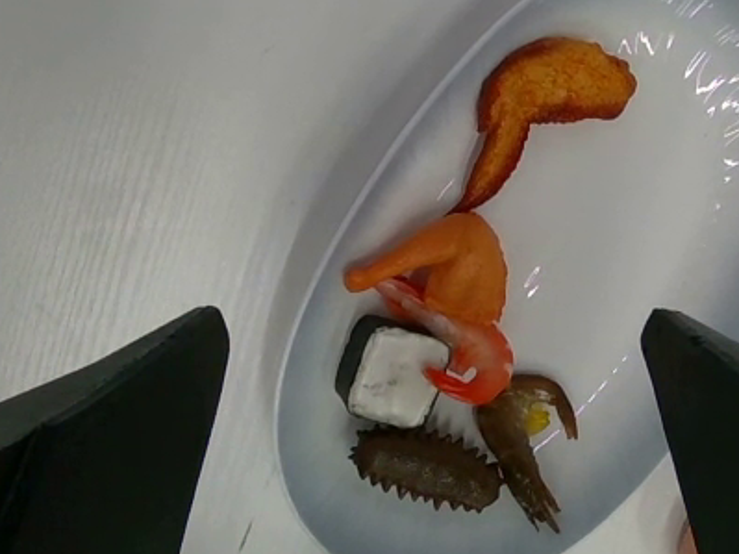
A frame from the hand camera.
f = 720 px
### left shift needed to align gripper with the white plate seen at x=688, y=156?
no

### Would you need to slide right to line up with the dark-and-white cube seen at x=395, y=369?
no

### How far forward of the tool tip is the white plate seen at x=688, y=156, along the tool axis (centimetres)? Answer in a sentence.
Projected onto the approach axis, the distance from the fingertips to the white plate seen at x=688, y=156 comes to 17.8 centimetres.

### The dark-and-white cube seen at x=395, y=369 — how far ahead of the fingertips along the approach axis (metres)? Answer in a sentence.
The dark-and-white cube seen at x=395, y=369 lies ahead of the gripper tips, along the gripper axis, by 0.074 metres.

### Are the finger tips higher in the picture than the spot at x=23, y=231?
No.

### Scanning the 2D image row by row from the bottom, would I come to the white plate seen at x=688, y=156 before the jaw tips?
No.

